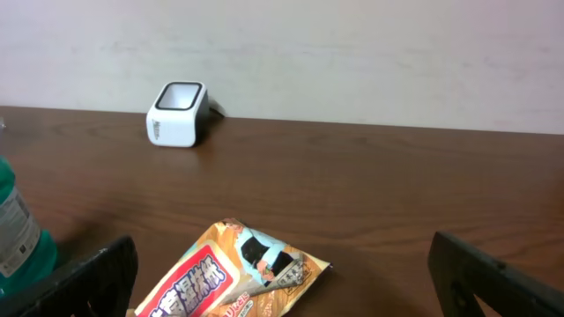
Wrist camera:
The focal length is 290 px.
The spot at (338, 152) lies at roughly 48 centimetres from the camera.
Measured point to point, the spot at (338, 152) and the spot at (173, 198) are 27 centimetres apart.
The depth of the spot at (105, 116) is 63 centimetres.
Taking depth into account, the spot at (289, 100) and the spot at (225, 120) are 14 centimetres apart.
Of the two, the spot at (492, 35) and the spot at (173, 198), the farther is the spot at (492, 35).
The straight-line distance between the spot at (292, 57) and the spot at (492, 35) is 34 centimetres.
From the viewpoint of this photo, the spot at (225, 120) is 60 centimetres away.
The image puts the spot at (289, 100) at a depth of 58 centimetres.
